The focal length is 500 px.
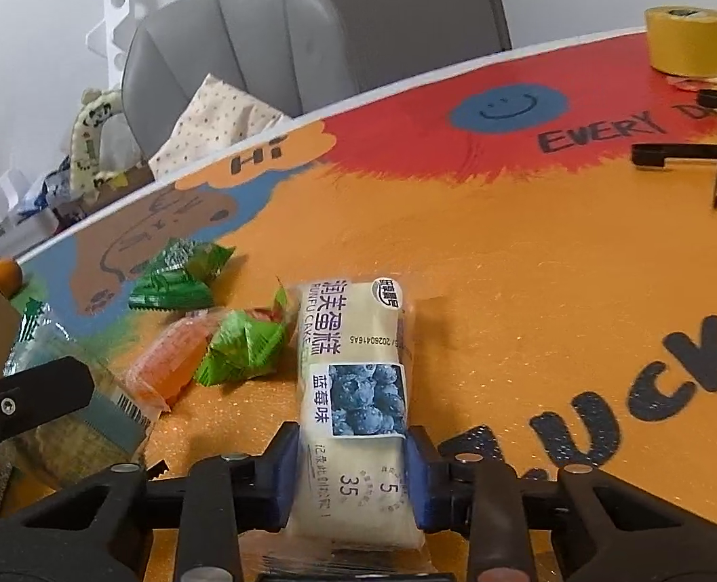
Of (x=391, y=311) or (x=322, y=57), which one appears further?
(x=322, y=57)

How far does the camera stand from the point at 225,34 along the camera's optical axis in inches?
34.88

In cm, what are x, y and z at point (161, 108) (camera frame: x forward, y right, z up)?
(89.5, -38.4, 36.0)

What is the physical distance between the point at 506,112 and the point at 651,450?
280mm

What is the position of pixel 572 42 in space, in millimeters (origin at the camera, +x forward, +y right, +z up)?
(437, 215, 254)

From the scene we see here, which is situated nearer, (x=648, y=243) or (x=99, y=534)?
(x=99, y=534)

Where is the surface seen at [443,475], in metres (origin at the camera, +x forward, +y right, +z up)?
(0.097, 0.017, -0.037)

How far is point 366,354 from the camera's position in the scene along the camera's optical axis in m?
0.146

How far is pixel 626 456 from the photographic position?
0.146 meters

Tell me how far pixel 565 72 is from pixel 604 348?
302 mm

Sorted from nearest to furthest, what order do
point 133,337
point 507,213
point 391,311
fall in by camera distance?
point 391,311, point 507,213, point 133,337

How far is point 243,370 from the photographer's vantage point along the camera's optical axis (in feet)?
0.717

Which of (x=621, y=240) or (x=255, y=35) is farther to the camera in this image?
(x=255, y=35)

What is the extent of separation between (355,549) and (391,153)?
288 millimetres

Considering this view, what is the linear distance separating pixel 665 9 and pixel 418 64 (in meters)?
1.568

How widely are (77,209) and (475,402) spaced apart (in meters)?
2.070

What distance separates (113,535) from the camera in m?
0.063

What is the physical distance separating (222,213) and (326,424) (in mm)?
273

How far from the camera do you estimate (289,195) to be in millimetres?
353

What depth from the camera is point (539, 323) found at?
0.658 feet

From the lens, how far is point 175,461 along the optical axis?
205 millimetres

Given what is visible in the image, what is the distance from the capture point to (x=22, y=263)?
0.473 m

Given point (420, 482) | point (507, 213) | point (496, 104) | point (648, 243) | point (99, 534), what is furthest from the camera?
point (496, 104)
